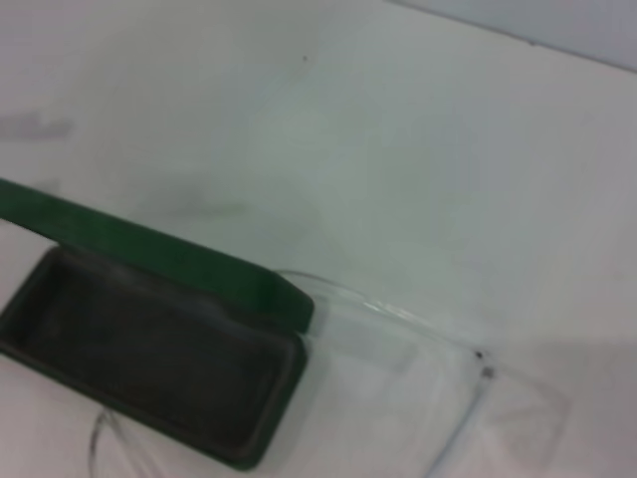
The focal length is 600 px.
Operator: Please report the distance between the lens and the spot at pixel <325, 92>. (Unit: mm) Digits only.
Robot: 372
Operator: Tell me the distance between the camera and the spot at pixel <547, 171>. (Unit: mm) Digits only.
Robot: 316
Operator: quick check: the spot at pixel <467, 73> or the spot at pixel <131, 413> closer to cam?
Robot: spot at pixel <131, 413>
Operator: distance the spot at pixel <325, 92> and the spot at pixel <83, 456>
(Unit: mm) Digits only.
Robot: 239
